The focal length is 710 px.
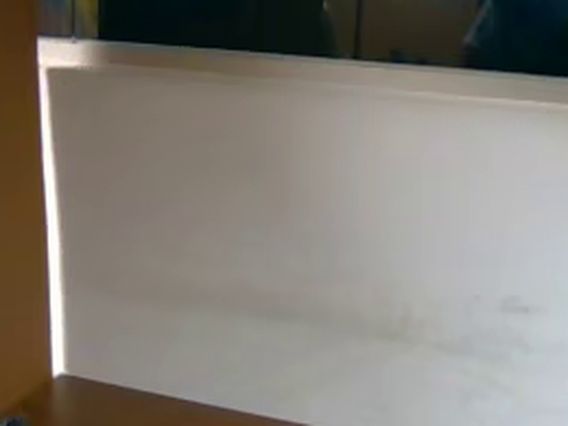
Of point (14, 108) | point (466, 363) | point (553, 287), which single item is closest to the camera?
point (553, 287)

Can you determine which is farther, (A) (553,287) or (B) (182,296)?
(B) (182,296)

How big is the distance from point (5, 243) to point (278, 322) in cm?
29.5

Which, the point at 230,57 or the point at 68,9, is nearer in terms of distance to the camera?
the point at 230,57

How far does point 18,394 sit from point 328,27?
0.54m

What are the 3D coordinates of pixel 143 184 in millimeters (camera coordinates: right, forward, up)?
(-148, 797, 31)

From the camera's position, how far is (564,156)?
616 mm

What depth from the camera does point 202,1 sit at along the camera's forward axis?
864 millimetres

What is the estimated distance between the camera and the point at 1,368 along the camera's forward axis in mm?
809

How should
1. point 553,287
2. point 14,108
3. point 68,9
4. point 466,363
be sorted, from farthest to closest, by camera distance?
point 68,9
point 14,108
point 466,363
point 553,287

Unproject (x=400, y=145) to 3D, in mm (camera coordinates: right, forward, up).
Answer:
(114, 674, 65)

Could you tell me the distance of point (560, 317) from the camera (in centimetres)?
65.0

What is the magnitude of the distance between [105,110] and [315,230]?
263 millimetres

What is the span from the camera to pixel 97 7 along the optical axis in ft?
2.91

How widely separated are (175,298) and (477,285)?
336 millimetres

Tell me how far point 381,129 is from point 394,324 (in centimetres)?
19.9

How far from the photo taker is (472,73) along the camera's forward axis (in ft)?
2.13

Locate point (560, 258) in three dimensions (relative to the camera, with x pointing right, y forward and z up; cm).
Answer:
(26.0, 63.8, -4.3)

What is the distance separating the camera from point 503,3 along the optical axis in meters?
0.72

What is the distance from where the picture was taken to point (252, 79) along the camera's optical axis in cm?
72.0

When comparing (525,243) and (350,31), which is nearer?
(525,243)

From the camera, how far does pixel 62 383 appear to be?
2.868 ft

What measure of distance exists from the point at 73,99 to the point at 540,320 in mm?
543
